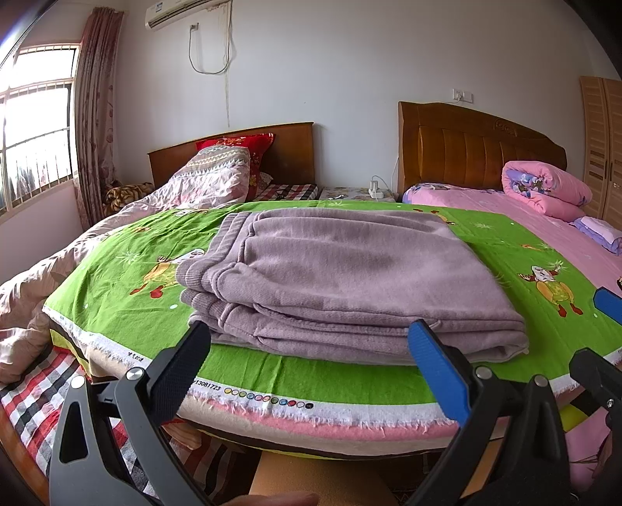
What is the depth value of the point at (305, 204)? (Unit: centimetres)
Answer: 61.9cm.
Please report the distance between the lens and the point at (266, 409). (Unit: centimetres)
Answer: 14.6cm.
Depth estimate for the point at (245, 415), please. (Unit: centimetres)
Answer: 14.1cm.
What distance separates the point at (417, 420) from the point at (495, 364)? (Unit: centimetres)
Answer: 9.7cm.
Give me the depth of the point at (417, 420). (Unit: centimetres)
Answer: 12.8cm.
